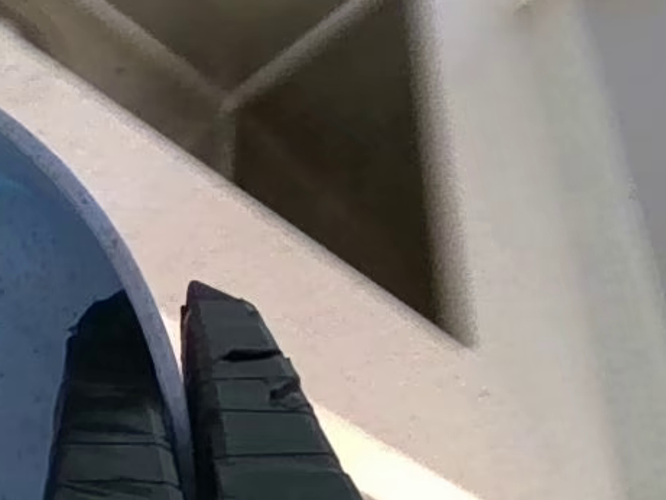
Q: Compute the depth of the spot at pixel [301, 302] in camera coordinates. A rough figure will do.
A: 49 cm, roughly.
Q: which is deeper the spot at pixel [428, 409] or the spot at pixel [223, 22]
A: The spot at pixel [223, 22] is further away.
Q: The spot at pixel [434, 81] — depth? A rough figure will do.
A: The camera is 74 cm from the spot at pixel [434, 81].
